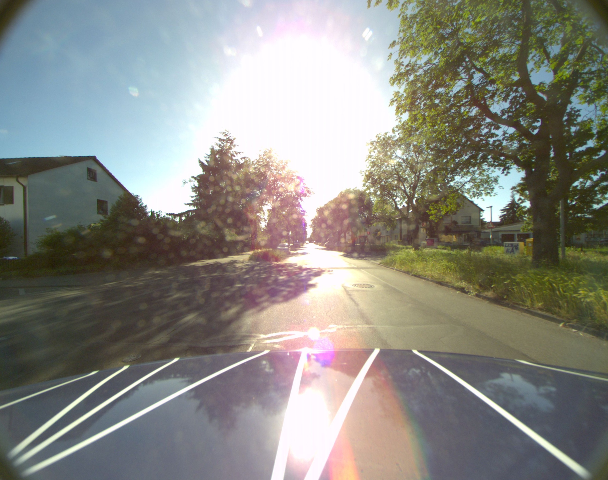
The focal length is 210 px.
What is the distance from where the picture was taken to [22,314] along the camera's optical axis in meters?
5.27

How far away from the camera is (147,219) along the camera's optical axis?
44.3 ft

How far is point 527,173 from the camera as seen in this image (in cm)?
751

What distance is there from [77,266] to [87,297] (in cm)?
694

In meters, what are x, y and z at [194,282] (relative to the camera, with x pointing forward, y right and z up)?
(9.33, -4.84, -1.77)

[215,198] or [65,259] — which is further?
[215,198]

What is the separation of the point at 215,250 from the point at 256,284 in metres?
14.9

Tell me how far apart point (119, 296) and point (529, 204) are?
45.2 ft

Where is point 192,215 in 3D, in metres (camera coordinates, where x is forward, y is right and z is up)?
(25.64, -13.53, 3.27)

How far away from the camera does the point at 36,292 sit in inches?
321

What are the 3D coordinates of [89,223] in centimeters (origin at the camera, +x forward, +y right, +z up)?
(1790, -1809, 160)

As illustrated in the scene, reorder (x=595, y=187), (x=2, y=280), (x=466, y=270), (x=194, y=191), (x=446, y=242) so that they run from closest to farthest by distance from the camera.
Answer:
(x=466, y=270), (x=2, y=280), (x=595, y=187), (x=194, y=191), (x=446, y=242)

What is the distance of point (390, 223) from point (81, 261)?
35201 millimetres

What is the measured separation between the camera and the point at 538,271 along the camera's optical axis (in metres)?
6.93

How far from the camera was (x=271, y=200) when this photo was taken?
22.3m

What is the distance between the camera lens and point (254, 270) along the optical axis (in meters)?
13.3

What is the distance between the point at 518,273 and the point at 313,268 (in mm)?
9000

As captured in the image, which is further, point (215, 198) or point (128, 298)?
point (215, 198)

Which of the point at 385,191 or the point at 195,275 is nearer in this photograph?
the point at 195,275

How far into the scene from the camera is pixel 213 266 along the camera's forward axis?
1466 centimetres

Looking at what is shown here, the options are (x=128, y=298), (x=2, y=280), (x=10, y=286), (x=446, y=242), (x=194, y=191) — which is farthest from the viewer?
(x=446, y=242)

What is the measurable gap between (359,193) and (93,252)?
30.7 m

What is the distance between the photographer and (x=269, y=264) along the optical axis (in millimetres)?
16337
